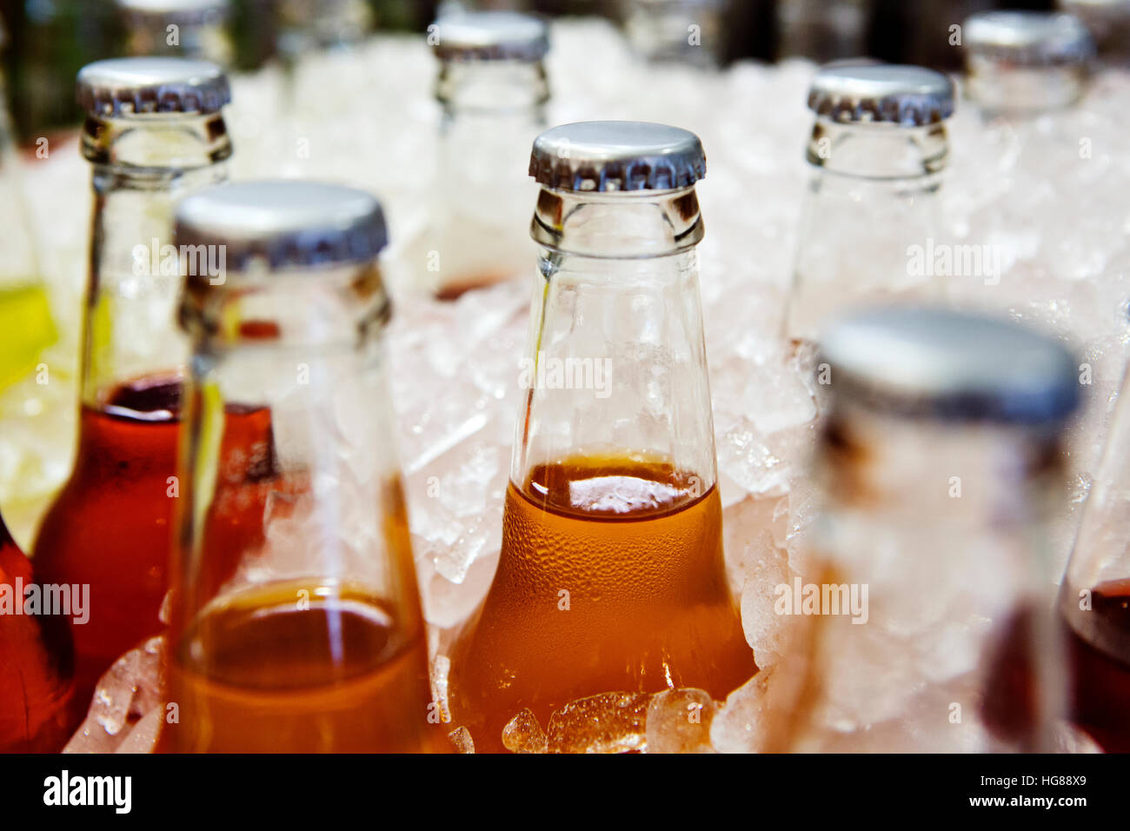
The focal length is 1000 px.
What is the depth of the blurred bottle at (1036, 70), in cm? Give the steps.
Opposite edges: (965, 61), (1094, 61)
Actual span ≈ 4.4 cm
Apparent span = 1094 - 965 = 129 px
Distance = focal length × actual span / apparent span = 1000 × 4.4 / 129 = 34.1 cm
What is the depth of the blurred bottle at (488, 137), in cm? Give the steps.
Opposite edges: (488, 12), (486, 286)
Actual span ≈ 8.1 cm
Apparent span = √((488 - 486)² + (286 - 12)²) = 274 px
Distance = focal length × actual span / apparent span = 1000 × 8.1 / 274 = 29.6 cm
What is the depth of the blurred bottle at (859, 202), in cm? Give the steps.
Opposite edges: (841, 63), (812, 338)
Actual span ≈ 6.4 cm
Apparent span = √((841 - 812)² + (338 - 63)²) = 277 px
Distance = focal length × actual span / apparent span = 1000 × 6.4 / 277 = 23.1 cm
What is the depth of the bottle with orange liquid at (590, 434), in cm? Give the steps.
Opposite edges: (598, 120), (598, 747)
Actual span ≈ 10.5 cm
Apparent span = 747 - 120 = 627 px
Distance = focal length × actual span / apparent span = 1000 × 10.5 / 627 = 16.7 cm
